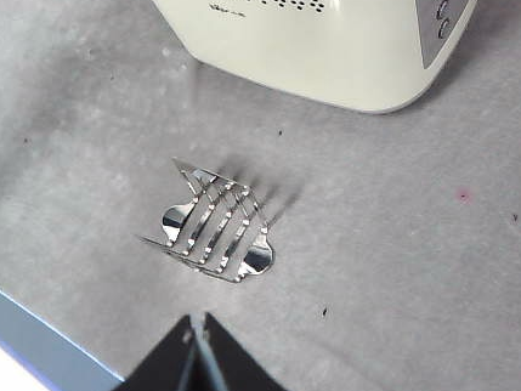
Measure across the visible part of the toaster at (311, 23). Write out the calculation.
Actual span ≈ 23.7 cm
Edges: (169, 23), (466, 23)
Apparent span = 466 - 169 = 297 px
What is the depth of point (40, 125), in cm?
62.0
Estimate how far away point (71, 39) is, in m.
0.650
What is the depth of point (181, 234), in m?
0.495
